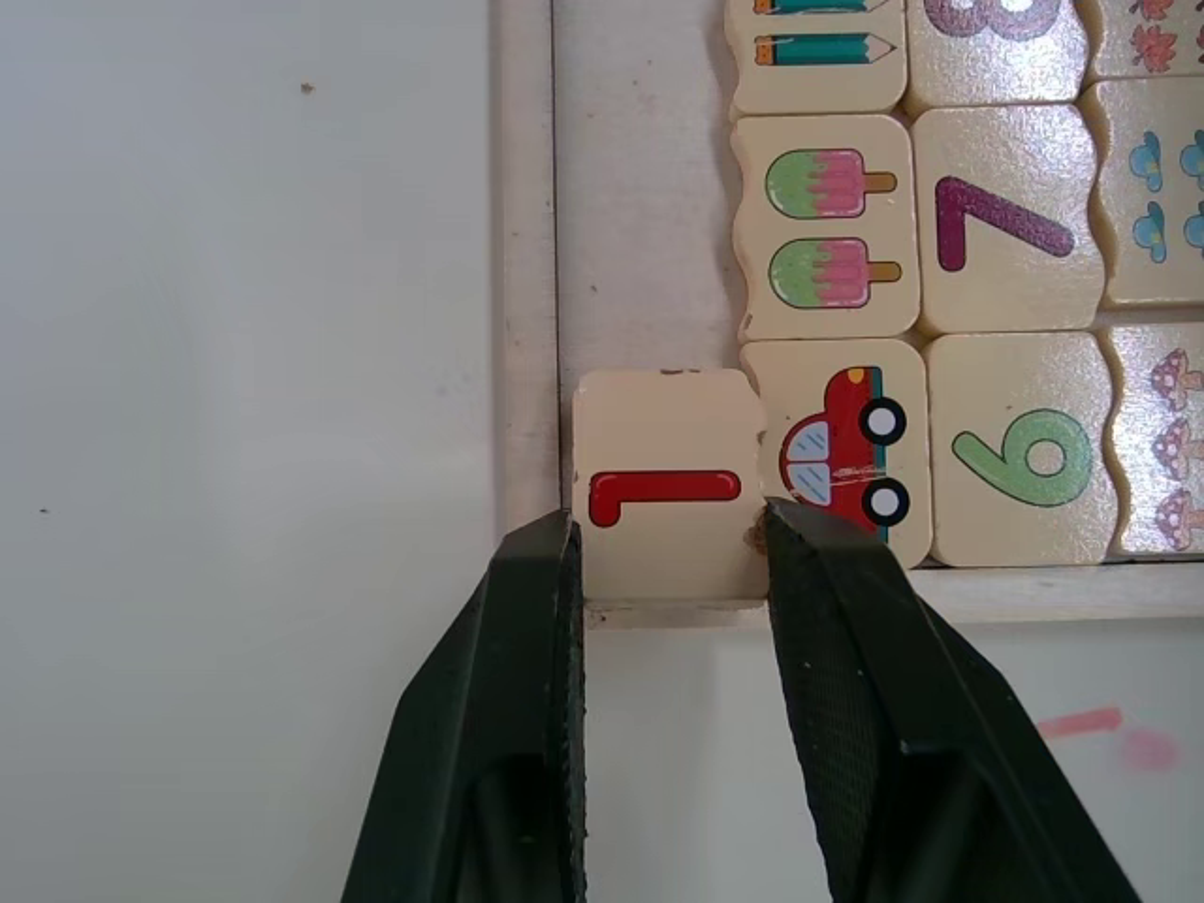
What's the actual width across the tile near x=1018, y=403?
2.6 cm

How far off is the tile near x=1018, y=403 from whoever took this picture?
It's about 11.1 cm away.

